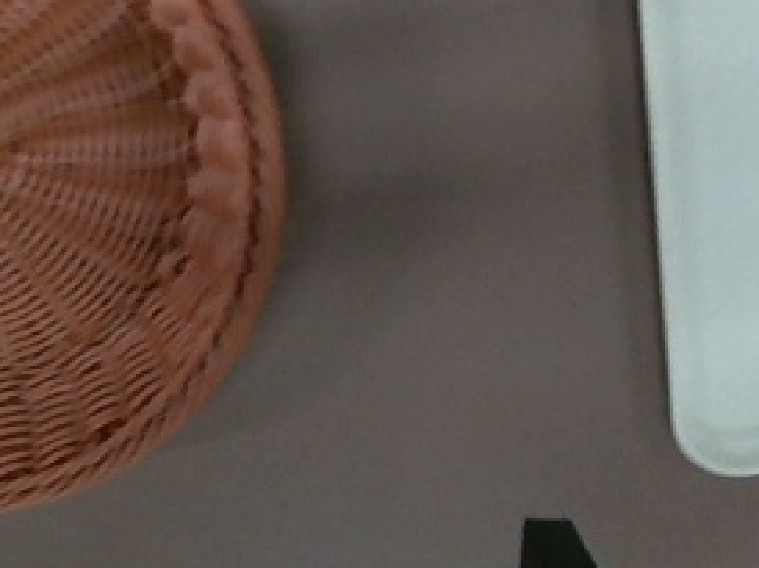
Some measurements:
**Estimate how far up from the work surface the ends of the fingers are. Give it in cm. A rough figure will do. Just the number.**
29

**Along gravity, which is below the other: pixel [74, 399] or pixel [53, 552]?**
pixel [53, 552]

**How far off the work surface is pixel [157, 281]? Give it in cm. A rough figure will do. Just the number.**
2

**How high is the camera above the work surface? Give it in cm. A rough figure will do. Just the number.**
43

